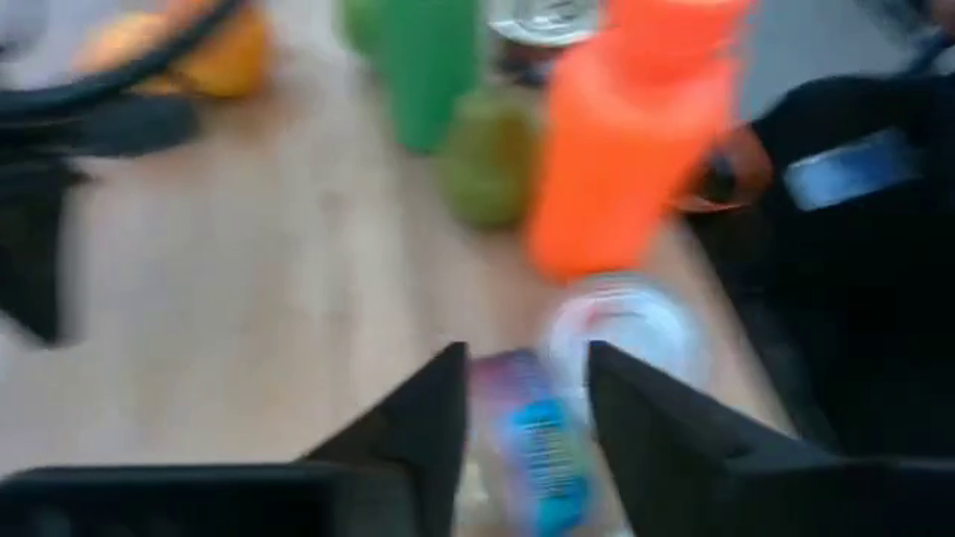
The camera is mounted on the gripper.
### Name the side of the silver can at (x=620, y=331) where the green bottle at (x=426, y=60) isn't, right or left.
right

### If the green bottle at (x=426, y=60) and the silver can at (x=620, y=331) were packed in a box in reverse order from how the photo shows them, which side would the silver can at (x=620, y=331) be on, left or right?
left

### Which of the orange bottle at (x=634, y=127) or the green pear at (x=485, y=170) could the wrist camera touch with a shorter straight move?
the orange bottle

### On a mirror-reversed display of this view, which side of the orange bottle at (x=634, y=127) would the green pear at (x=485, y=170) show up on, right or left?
right

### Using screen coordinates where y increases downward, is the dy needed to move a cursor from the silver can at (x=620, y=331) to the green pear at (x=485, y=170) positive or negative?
negative

